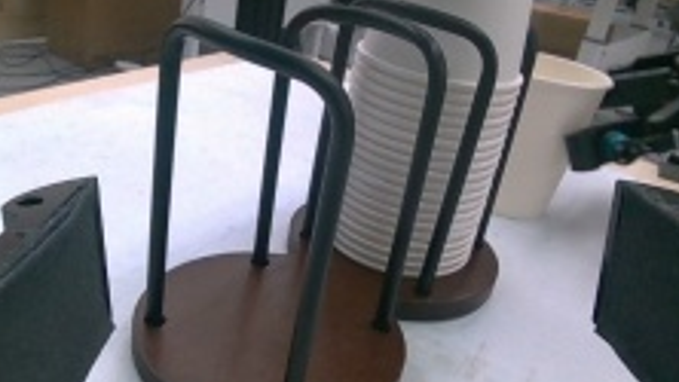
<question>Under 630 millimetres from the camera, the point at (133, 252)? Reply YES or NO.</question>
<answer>YES.</answer>
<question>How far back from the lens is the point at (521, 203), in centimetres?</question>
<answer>42.6</answer>
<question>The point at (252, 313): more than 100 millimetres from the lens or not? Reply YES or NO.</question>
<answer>YES.</answer>
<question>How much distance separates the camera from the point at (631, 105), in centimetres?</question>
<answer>44.0</answer>
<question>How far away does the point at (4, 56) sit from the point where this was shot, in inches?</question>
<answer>94.9</answer>
